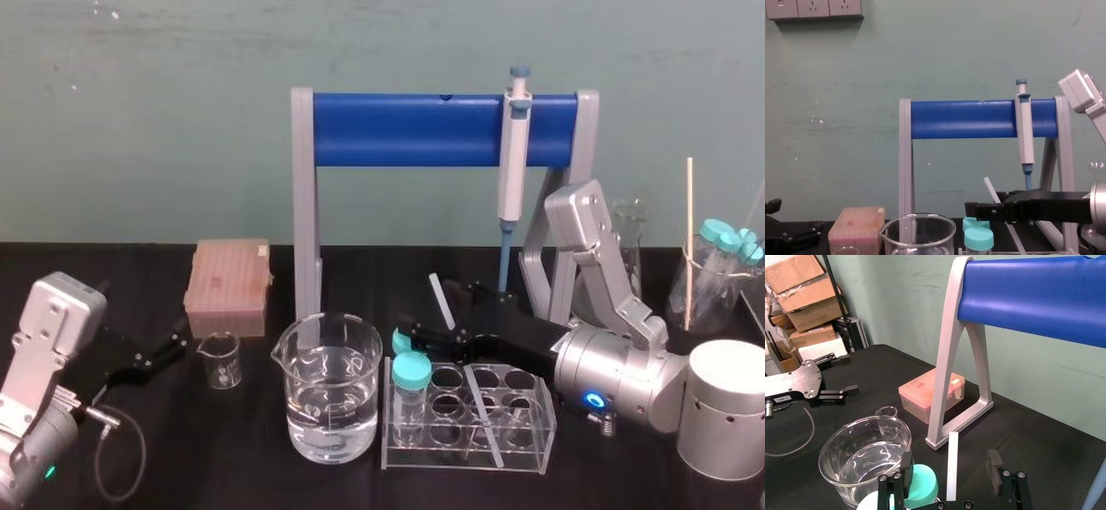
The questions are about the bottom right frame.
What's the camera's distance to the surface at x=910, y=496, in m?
Looks like 0.165 m.

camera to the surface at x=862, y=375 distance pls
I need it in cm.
Approximately 60.1 cm.

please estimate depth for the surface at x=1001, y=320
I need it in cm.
Roughly 22.9 cm.

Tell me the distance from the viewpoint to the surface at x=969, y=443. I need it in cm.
That's 36.0 cm.

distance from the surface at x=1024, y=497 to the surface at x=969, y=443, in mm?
Somewhere around 220 mm.

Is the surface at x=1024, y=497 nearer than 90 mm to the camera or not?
Nope

